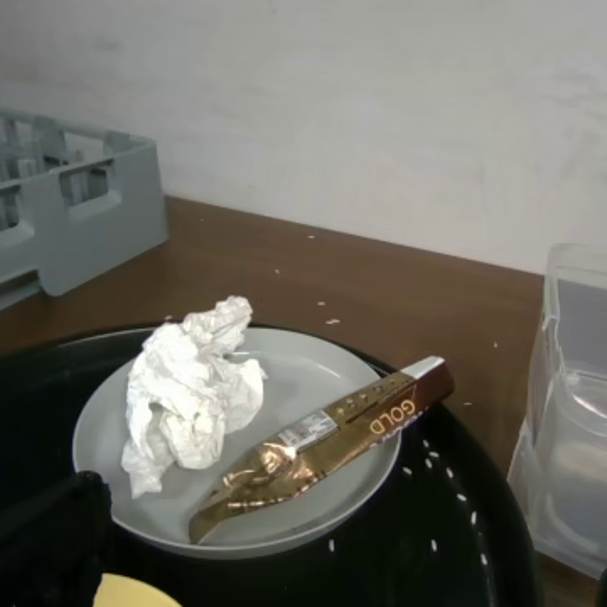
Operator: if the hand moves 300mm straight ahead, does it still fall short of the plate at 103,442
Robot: no
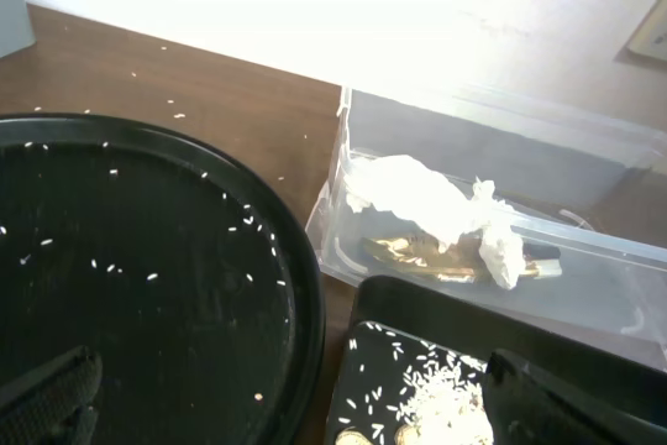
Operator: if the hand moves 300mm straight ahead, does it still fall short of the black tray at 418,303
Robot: no
